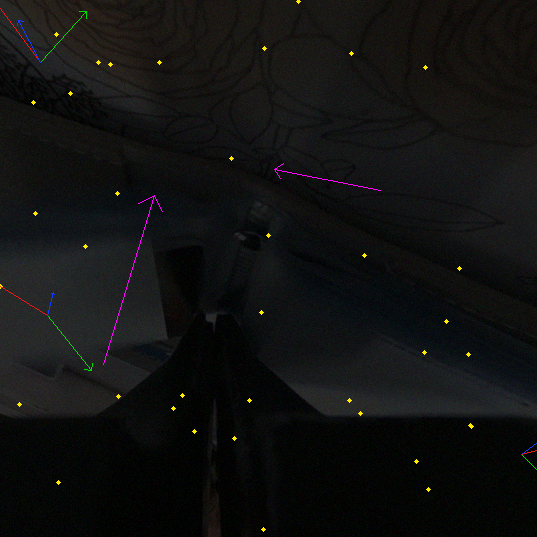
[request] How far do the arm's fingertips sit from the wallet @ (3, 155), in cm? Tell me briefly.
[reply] My estimate: 7.7 cm.
